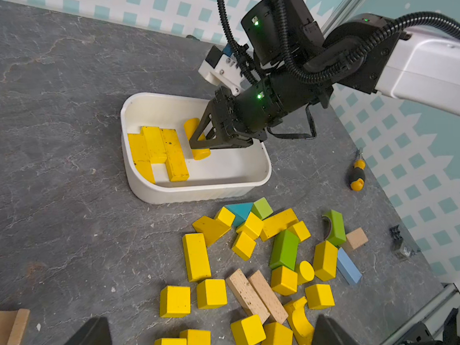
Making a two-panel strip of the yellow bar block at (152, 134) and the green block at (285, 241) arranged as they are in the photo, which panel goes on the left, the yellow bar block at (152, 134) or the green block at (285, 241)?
the yellow bar block

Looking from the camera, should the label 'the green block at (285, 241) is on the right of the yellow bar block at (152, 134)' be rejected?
no

